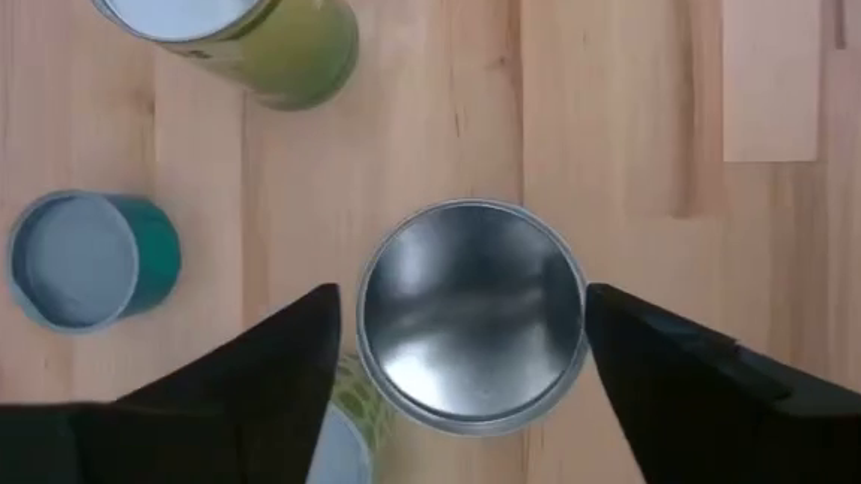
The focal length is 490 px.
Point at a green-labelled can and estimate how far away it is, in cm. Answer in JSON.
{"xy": [93, 259], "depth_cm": 22.1}
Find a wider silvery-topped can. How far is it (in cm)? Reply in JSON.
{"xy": [239, 6], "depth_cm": 14.2}
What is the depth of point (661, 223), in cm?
22.7
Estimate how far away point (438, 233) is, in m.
0.137
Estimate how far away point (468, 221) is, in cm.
13.6
